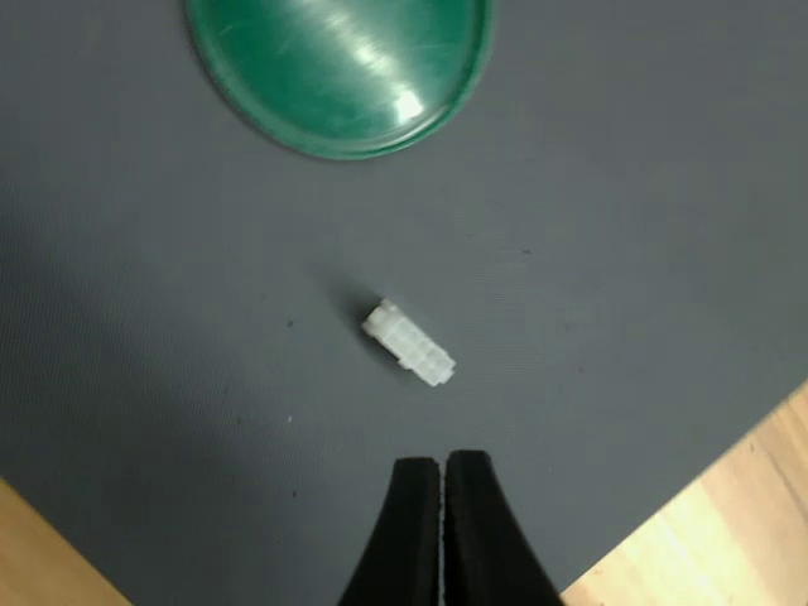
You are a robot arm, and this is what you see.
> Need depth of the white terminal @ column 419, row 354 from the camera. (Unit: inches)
About 9.6in.
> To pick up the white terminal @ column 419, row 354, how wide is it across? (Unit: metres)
About 0.012m.
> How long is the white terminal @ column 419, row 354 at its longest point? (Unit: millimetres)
About 34mm.
